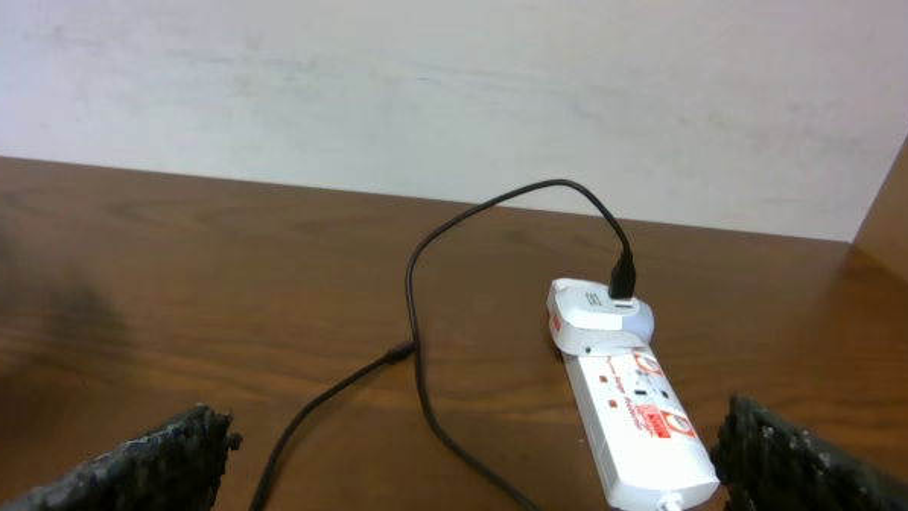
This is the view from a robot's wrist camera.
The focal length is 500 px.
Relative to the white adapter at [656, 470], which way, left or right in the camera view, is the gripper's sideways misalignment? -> left
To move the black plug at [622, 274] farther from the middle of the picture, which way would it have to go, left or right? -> right
